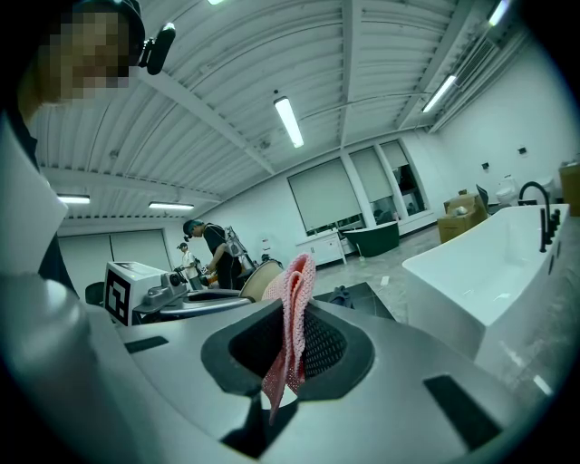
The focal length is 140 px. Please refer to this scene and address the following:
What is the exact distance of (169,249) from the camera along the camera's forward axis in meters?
3.460

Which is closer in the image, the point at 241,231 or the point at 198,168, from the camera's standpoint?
the point at 198,168

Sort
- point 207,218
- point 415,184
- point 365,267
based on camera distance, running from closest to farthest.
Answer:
1. point 365,267
2. point 415,184
3. point 207,218

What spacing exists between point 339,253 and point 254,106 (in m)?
3.149

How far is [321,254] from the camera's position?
9.922 ft

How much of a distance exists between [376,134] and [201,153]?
4.071 m

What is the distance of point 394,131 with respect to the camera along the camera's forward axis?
8.554 feet

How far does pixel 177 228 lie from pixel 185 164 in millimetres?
2770

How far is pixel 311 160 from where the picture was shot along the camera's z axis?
3.491 m

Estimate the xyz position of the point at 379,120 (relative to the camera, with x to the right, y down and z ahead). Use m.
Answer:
(2.147, -2.704, 2.446)

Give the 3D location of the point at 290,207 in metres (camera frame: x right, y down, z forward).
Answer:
(-0.023, -0.616, 3.674)

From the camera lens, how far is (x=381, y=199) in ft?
10.462

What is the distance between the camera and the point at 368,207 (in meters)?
3.199

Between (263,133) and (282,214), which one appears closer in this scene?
(263,133)

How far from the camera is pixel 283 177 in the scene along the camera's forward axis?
12.054 feet

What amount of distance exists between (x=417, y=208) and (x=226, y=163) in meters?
4.935

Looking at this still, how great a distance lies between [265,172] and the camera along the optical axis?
3545 mm
